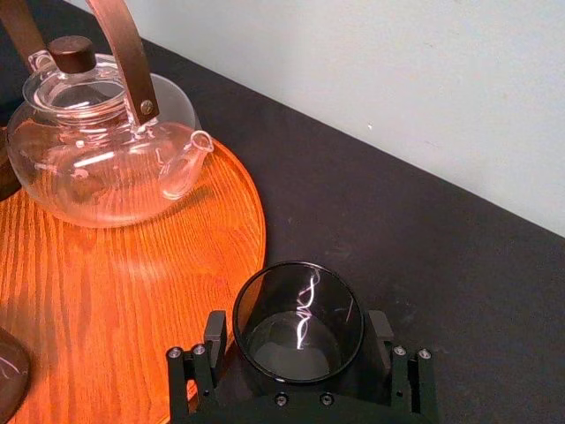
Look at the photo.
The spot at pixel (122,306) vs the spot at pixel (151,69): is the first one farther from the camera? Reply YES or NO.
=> NO
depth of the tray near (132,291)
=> 0.242 meters or so.
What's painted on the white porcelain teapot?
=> Nothing; the teapot is clear glass
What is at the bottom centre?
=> It is a dark, see-through cup held by a black gripper.
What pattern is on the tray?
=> Wood grain lines
